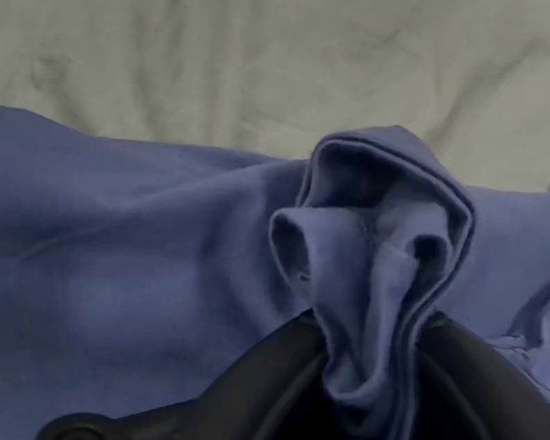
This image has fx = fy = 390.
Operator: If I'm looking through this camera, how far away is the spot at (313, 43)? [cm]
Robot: Maybe 13.9 cm.
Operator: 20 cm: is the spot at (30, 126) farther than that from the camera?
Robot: no
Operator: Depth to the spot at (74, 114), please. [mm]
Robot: It's 126 mm away.
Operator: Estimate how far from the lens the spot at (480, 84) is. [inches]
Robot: About 6.1 in.
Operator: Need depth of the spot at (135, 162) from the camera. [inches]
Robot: 5.0 in, roughly.
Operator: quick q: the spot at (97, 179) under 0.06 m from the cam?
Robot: no
